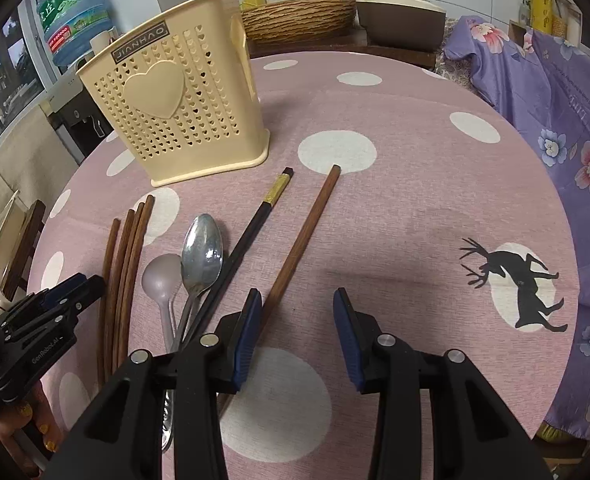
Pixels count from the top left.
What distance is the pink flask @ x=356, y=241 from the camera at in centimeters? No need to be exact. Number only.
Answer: Not in this picture
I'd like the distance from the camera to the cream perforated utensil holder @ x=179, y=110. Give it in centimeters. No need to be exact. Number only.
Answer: 16
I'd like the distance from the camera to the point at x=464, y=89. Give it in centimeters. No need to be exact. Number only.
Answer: 26
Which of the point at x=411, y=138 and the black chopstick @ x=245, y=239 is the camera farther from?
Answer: point at x=411, y=138
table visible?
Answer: Yep
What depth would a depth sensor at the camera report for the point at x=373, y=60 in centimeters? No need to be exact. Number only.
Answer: 35
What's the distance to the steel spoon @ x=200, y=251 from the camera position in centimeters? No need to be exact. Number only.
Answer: 15
